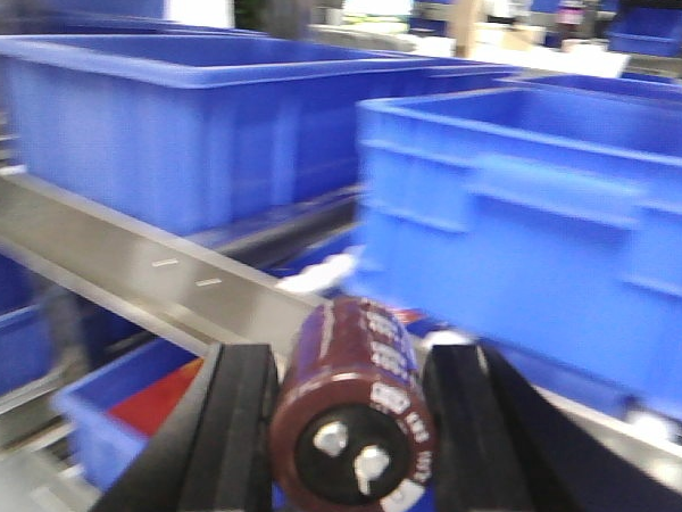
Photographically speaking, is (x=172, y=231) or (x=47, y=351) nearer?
(x=172, y=231)

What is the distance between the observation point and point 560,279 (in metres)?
0.380

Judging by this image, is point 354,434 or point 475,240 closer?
point 354,434

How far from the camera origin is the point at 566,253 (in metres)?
0.371

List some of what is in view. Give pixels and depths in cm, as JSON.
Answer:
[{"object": "capacitor", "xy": [367, 370], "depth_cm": 10.6}]

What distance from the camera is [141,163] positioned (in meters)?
0.535

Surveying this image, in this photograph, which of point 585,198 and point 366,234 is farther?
point 366,234

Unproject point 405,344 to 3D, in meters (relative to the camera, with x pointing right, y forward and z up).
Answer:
(0.014, 0.125, -0.020)

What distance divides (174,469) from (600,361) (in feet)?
1.243

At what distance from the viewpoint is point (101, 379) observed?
90.7cm

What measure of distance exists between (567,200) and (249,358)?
0.966 feet

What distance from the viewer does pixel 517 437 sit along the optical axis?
0.280ft

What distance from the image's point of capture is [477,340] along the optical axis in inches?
17.39

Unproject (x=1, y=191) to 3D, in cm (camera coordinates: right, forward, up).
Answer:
(-40.1, 66.8, 7.6)

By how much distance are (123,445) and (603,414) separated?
65.9 cm

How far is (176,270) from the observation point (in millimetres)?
532

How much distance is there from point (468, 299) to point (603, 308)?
95 mm

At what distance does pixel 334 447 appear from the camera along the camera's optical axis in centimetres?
10.4
